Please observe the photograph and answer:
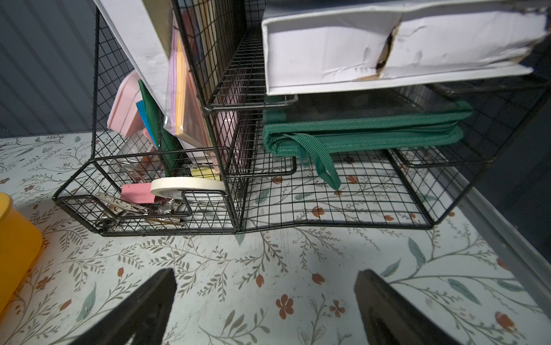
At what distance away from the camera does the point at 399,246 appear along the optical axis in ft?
0.662

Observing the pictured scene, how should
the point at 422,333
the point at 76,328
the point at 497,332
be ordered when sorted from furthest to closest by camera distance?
the point at 76,328 > the point at 497,332 > the point at 422,333

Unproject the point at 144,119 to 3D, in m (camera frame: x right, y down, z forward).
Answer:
(-0.141, -0.053, 0.222)

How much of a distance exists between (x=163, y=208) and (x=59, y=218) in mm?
165

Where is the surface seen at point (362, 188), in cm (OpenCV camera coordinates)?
(12.6, 2.4, 25.5)

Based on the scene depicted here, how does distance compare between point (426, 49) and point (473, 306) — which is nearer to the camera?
point (426, 49)

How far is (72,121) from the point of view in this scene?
48.1 cm

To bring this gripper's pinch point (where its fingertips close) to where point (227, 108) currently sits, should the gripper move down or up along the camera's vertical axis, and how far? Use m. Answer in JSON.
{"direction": "up", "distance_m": 0.089}

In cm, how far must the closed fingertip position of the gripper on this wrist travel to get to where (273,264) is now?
11.7

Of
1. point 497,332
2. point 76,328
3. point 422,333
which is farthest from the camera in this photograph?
point 76,328

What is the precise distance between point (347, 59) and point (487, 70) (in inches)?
3.51

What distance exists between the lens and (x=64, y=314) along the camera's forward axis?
0.190 m

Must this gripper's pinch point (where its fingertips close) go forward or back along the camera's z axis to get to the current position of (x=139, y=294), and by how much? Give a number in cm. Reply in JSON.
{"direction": "back", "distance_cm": 2.0}

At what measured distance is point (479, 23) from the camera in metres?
0.111

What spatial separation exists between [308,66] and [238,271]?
0.189 m

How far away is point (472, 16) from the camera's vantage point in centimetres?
10.9

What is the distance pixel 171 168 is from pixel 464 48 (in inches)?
11.95

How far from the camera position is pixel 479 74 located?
0.125 meters

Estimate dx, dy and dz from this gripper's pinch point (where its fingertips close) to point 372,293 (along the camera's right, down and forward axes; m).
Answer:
(0.044, -0.002, -0.014)

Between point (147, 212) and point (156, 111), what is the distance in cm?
12.1

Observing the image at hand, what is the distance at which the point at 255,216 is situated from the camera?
24.4cm

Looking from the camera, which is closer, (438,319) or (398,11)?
(398,11)

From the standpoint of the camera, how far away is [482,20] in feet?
0.361

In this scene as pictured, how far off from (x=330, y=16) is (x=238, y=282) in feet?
0.717

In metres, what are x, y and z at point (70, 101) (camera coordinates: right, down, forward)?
(-0.457, -0.146, 0.448)

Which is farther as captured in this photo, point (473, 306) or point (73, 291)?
point (73, 291)

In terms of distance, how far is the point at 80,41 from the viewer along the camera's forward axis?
1.209ft
